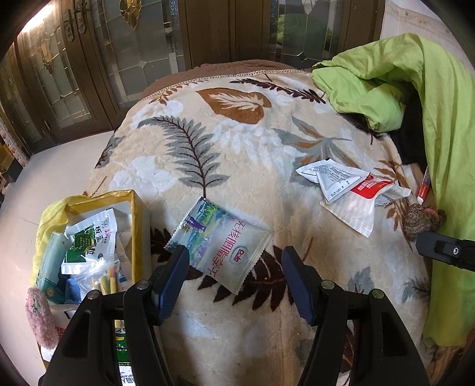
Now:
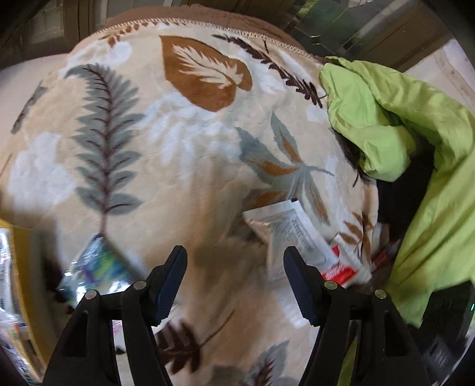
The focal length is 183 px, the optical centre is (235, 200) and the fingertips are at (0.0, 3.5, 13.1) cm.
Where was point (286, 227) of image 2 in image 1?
[327, 171]
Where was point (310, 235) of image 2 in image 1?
[347, 172]
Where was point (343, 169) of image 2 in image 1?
[358, 136]
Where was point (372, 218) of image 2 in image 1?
[396, 158]
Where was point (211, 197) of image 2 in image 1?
[272, 163]
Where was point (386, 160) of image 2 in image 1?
[381, 112]
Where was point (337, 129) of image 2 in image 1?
[341, 110]
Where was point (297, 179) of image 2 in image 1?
[323, 146]
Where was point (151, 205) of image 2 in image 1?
[235, 176]
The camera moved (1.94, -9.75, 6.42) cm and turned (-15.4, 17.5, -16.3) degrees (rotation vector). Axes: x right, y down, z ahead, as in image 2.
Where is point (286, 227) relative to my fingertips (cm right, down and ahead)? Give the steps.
Same point in image 1: (327, 171)
Lens distortion: large, but it has little effect on this depth
Without the rotation = (327, 171) rotated by (15.4, -17.5, 16.3) degrees = (279, 143)
Parallax in y = 143 - 227 = -84 px
Pixels from centre = 143 - 200 = -57 px
Depth = (focal length * move down - pixels from centre * move ahead) / parallax = (183 * (-9.75) - (-57) * 6.42) / (-84) = (-1784.25 - (-365.94)) / (-84) = -1418.31 / (-84) = 16.9 cm
Right of the camera = (x - centre x) * depth / focal length = (286 - 235) * 16.9 / 183 = 4.7 cm
Down from the camera = (y - centre y) * depth / focal length = (227 - 200) * 16.9 / 183 = 2.5 cm
From the fingertips = (right, down, depth) - fingertips = (4.7, 2.5, 16.9) - (0.0, 3.5, 13.1) = (4.7, -1.0, 3.8) cm
Between the fingers? no
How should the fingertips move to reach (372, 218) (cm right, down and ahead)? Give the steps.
Same point in image 1: (396, 158)
Lens distortion: large, but it has little effect on this depth
Without the rotation = (396, 158) rotated by (15.4, -17.5, 16.3) degrees = (333, 151)
Parallax in y = 151 - 218 = -67 px
Pixels from centre = 151 - 200 = -49 px
Depth = (focal length * move down - pixels from centre * move ahead) / parallax = (183 * (-9.75) - (-49) * 6.42) / (-67) = (-1784.25 - (-314.58)) / (-67) = -1469.67 / (-67) = 21.9 cm
Right of the camera: about 20.7 cm
Down from the camera: about 2.6 cm
From the fingertips = (right, down, depth) - fingertips = (20.7, 2.6, 21.9) - (0.0, 3.5, 13.1) = (20.7, -0.9, 8.8) cm
Between the fingers? no
